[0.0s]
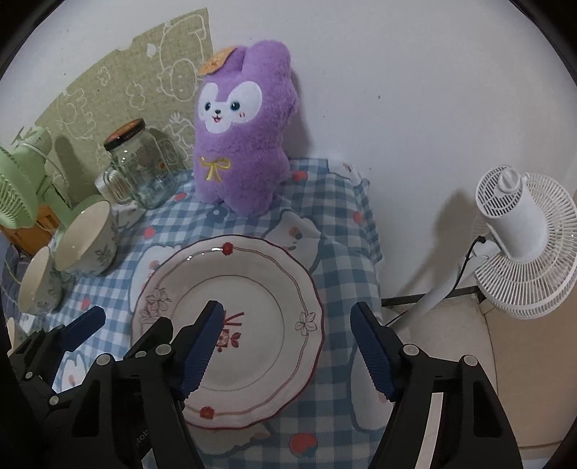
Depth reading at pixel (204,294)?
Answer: 21.0 cm.
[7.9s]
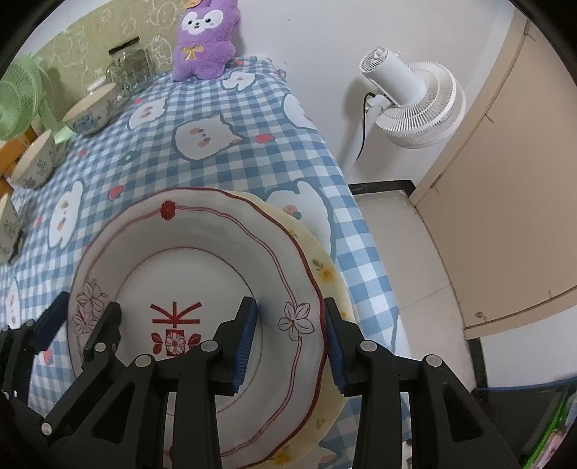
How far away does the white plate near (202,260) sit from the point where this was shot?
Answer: 14.2 cm.
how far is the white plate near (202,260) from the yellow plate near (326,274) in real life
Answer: 8.2 cm.
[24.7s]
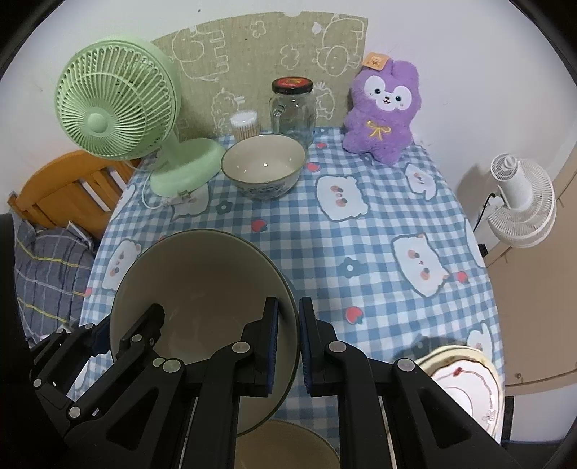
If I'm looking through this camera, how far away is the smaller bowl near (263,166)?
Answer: 34.7 cm.
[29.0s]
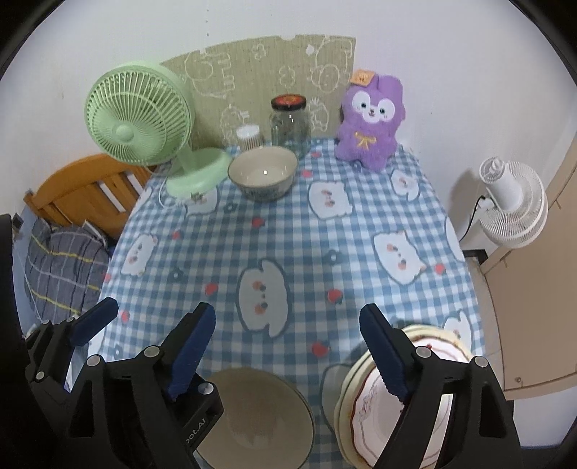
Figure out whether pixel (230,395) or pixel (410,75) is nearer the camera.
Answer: Pixel (230,395).
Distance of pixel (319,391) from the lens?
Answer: 23.8 cm.
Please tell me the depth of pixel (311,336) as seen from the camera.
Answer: 28.0 cm.
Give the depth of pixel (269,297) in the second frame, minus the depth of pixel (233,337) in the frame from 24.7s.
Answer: -3.5 cm.
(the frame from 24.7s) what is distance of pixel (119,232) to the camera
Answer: 33.7 cm.
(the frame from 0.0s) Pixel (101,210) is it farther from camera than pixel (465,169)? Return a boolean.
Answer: False
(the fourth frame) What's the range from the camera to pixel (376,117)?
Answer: 36.3 cm.
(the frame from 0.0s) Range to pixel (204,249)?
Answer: 21.5 cm.
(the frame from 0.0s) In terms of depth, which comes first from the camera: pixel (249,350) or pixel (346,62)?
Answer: Pixel (249,350).
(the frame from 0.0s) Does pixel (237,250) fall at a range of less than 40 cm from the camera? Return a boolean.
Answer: True
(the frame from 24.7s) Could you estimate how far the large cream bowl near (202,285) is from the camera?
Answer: 15.7 cm.
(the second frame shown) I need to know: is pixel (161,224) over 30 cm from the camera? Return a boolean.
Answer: False
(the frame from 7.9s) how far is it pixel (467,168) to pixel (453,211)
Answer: 24.7 cm.
